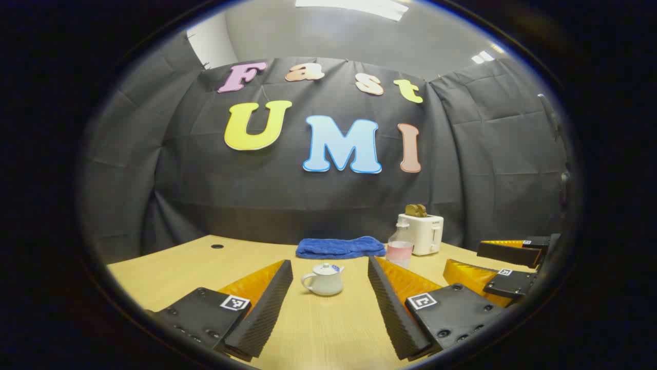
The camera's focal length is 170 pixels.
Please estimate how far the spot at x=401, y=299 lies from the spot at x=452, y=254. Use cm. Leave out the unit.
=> 64.3
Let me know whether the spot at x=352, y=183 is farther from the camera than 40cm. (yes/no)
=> yes
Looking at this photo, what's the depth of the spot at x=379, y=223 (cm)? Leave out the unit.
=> 75.7
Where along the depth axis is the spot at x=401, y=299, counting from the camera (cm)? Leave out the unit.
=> 6.8
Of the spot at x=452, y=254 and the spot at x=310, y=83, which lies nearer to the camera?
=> spot at x=452, y=254
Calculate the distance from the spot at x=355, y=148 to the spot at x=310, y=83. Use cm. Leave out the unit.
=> 56.4
